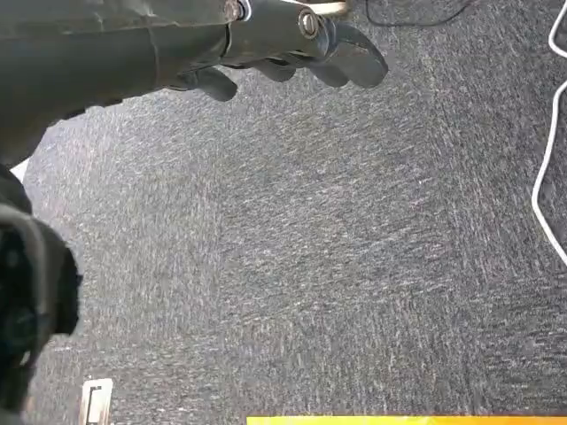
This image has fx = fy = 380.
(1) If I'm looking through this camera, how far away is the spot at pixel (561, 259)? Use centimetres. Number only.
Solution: 47.8
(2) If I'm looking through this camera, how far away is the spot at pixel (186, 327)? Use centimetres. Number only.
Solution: 78.4
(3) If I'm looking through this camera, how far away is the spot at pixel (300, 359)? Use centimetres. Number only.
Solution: 62.5
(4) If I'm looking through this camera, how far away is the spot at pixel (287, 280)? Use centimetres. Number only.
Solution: 68.0
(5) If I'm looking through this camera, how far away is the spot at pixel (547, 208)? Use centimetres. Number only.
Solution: 50.7
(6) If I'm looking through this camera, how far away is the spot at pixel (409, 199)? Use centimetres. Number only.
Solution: 60.9
